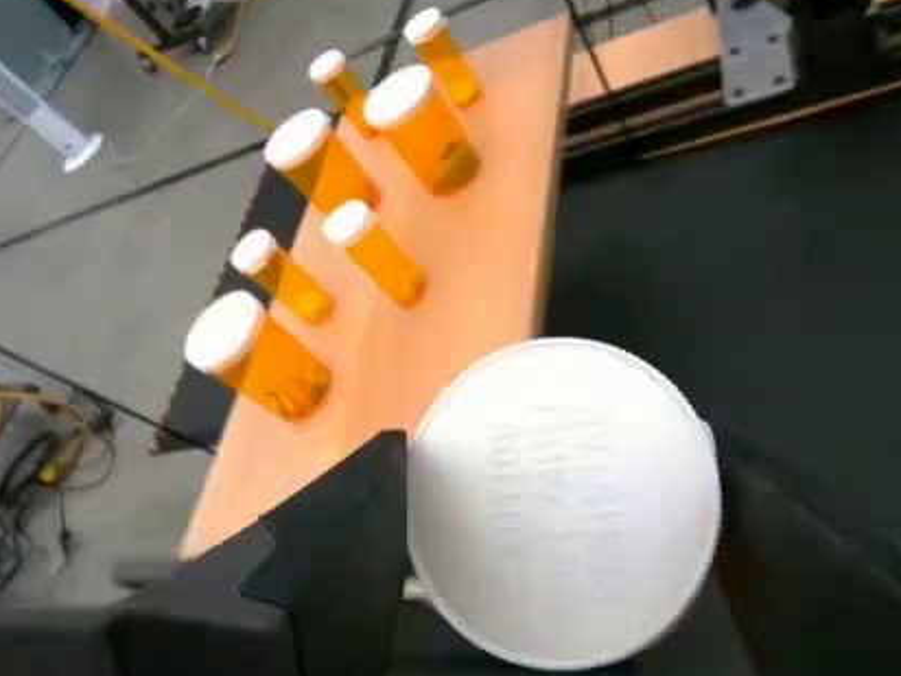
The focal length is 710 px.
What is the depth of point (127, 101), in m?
4.29
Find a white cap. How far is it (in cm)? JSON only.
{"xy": [226, 329], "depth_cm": 35.6}
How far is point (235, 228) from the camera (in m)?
2.76
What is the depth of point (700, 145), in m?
0.57
